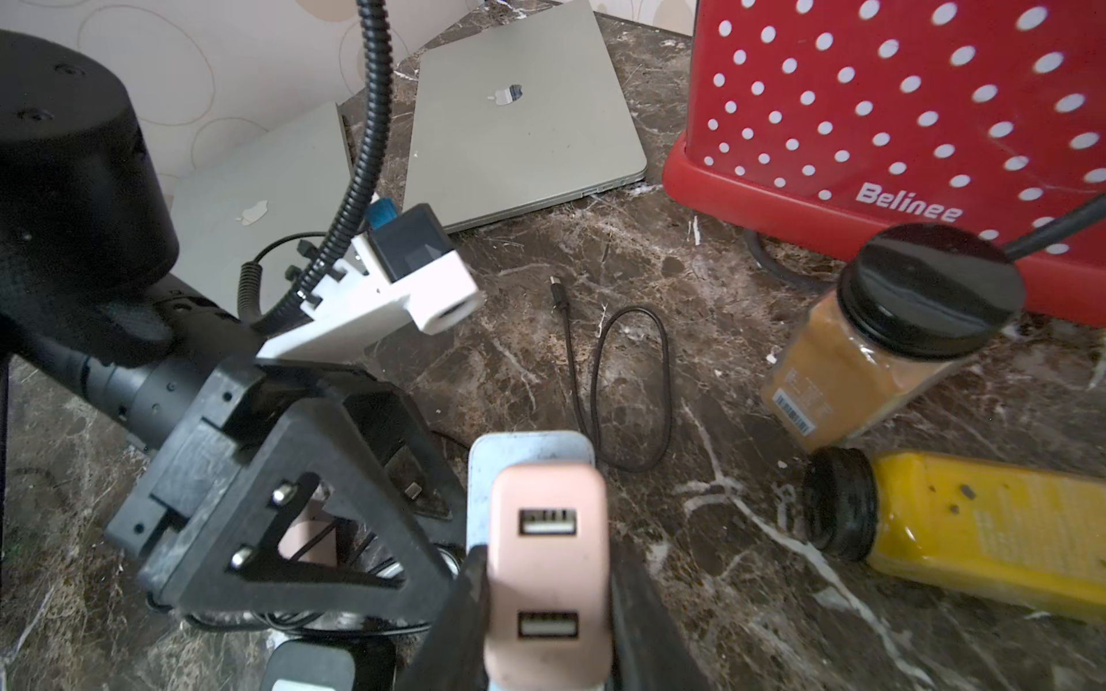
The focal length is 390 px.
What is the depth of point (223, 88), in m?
0.471
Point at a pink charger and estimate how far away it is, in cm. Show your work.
Pixel: (547, 644)
Endpoints: (488, 578), (609, 576)
Size in pixels = sqrt((609 - 488)**2 + (578 - 576)**2) = 121 px
True size ~ 2.5 cm
Distance from the camera = focal length * true size / size in pixels = 390 * 2.5 / 121 = 8.1 cm
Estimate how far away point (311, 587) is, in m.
0.125
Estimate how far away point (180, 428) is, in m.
0.124
